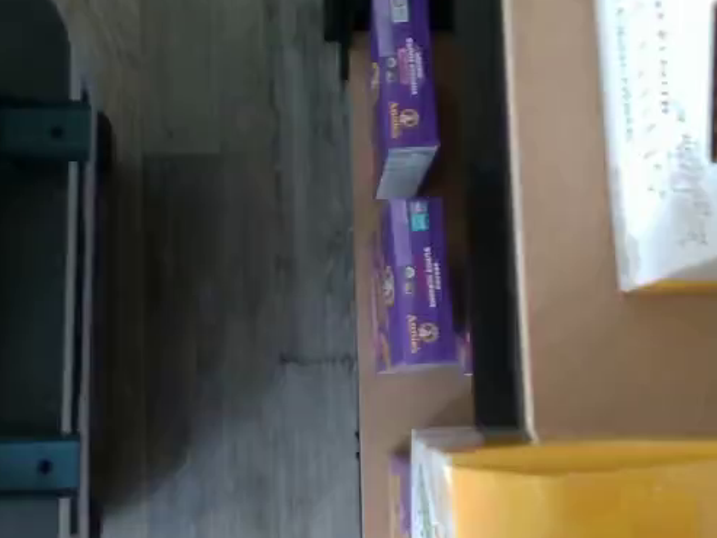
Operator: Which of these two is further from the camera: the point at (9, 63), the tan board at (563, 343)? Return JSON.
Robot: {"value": "point at (9, 63)"}
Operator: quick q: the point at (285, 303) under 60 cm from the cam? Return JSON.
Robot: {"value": false}
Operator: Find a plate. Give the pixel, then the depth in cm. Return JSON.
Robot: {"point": null, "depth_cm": null}
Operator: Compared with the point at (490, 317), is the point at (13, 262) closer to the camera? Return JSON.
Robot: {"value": false}
